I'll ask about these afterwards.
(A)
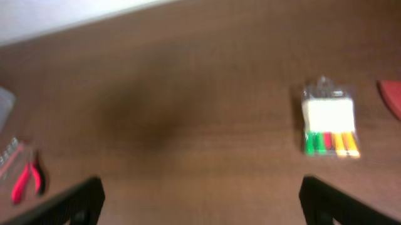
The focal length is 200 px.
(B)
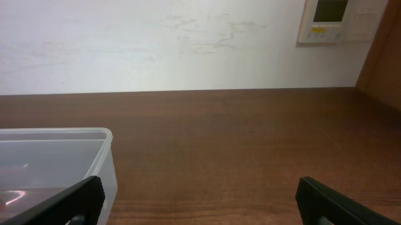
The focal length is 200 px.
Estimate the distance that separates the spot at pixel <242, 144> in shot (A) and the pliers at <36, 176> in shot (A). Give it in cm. 41.8
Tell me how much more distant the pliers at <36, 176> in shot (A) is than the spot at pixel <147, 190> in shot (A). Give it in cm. 5.9
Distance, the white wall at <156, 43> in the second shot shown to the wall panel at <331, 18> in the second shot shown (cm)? 48.8
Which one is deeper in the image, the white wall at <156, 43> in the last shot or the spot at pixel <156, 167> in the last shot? white wall at <156, 43> in the last shot
